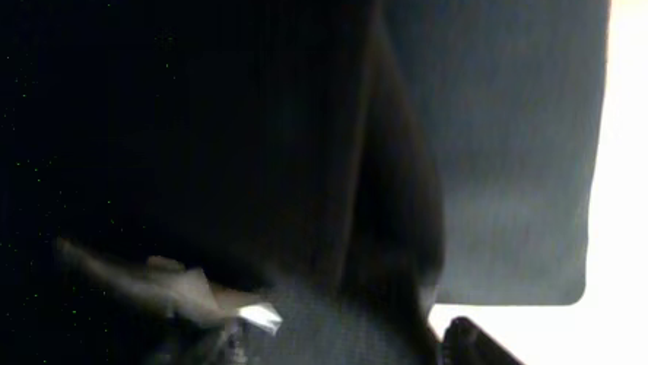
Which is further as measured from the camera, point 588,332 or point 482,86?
point 588,332

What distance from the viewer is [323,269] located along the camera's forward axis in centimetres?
11.4

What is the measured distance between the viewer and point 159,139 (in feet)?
0.381

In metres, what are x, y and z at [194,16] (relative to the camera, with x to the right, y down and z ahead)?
(-0.030, -0.038, 0.110)

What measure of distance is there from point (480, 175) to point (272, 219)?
0.060 metres

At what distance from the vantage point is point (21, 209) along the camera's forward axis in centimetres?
12.0

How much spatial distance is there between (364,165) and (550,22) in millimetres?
58

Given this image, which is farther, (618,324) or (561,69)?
(618,324)

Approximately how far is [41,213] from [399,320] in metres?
0.091

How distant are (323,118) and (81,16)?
6.0 centimetres

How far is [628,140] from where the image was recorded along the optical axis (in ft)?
0.441

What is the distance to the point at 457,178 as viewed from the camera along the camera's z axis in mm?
133

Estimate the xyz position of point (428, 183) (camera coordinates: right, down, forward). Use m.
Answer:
(0.028, 0.000, 0.126)

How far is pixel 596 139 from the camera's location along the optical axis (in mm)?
132

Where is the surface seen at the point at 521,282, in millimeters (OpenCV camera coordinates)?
(65, 33, 154)

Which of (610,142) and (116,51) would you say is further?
(610,142)

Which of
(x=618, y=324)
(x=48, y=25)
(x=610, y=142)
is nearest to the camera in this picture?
(x=48, y=25)

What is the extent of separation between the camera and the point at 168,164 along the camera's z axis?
11.7cm

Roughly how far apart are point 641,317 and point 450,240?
8.4 cm

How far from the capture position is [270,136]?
11.6 cm

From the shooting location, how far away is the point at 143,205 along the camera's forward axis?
120mm

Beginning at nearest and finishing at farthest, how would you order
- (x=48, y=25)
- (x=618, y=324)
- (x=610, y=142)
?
(x=48, y=25)
(x=610, y=142)
(x=618, y=324)

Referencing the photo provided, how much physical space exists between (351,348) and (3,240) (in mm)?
91
